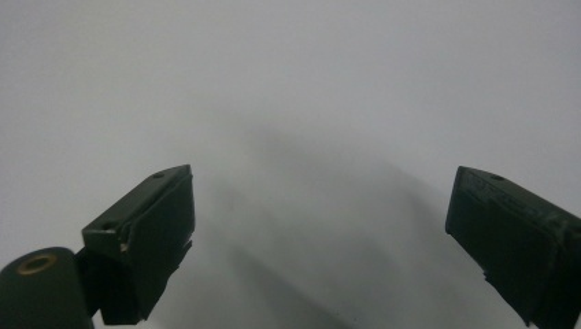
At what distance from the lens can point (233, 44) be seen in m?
0.177

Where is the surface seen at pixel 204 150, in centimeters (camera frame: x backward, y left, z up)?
(-14.5, 4.1, 0.7)

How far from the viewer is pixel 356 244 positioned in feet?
0.410

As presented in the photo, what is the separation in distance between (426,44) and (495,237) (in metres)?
0.144

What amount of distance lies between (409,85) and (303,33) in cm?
7.1

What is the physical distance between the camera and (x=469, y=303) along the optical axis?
0.115 metres

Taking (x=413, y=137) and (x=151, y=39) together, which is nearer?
(x=413, y=137)

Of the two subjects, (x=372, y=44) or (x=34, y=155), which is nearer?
(x=34, y=155)

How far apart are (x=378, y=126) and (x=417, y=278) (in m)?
0.073

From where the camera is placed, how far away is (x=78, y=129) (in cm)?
14.9

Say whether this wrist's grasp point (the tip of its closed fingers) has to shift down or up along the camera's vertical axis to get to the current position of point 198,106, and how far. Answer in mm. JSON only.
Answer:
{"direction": "up", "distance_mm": 37}

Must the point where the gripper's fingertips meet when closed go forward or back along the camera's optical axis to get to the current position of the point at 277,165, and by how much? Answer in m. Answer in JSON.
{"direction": "forward", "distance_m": 0.029}

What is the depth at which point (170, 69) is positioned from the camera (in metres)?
0.168

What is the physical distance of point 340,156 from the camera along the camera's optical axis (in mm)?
144

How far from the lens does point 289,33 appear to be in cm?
18.3

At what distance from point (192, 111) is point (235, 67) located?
0.120ft

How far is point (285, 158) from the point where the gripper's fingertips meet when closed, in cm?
3.4

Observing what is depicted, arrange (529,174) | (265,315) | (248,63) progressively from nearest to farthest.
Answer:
(265,315) < (529,174) < (248,63)

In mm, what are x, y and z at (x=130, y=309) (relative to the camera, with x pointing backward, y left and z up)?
(-63, 34, -31)

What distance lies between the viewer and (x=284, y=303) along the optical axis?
114 mm

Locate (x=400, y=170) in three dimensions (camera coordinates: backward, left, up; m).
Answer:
(-0.141, -0.052, -0.003)

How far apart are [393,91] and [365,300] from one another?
10.8 centimetres

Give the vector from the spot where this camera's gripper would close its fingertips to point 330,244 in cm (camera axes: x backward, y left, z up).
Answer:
(-1.2, -0.8, -2.7)

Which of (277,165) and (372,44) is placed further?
(372,44)

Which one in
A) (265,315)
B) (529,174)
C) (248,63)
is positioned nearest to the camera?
(265,315)

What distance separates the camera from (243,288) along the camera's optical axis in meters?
0.117
